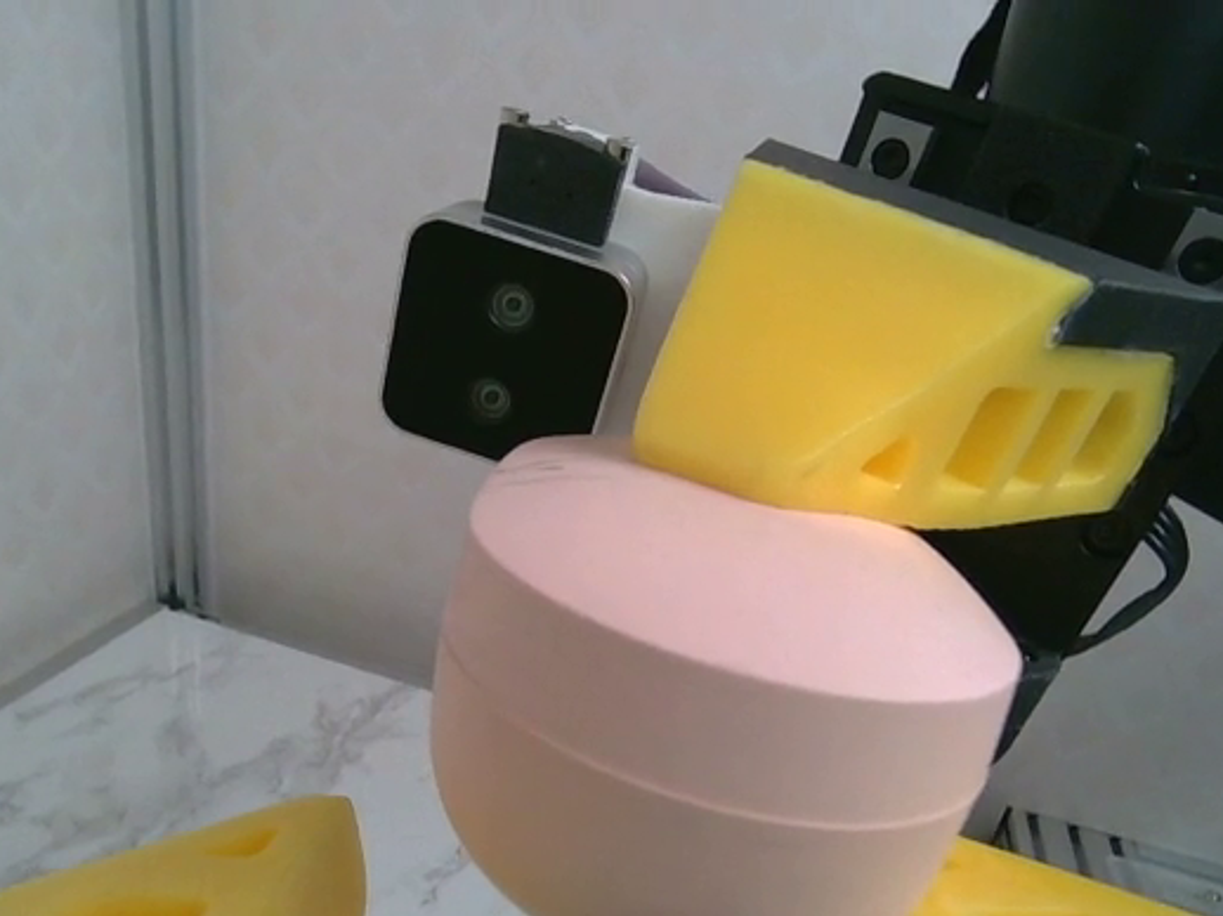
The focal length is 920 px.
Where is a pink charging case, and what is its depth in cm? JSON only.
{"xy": [716, 709], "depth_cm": 5.1}
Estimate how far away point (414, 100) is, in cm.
63.4
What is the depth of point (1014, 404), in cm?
8.2
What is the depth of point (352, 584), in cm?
80.4
